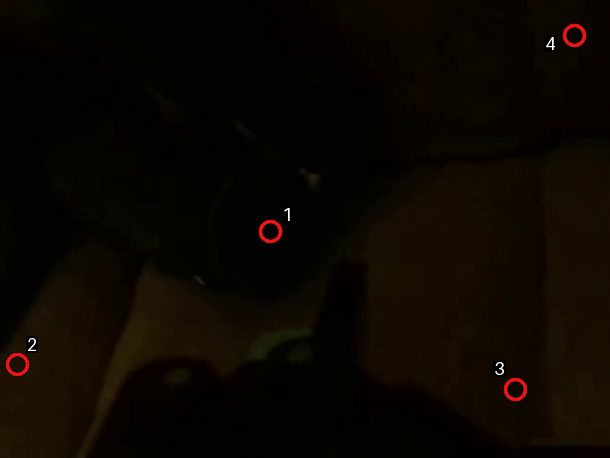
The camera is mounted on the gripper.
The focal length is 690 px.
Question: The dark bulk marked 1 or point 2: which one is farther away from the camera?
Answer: Point 2

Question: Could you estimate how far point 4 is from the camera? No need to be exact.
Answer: 69 centimetres

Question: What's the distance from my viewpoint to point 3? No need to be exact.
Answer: 65 centimetres

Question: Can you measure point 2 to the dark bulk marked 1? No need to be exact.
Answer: 47 centimetres

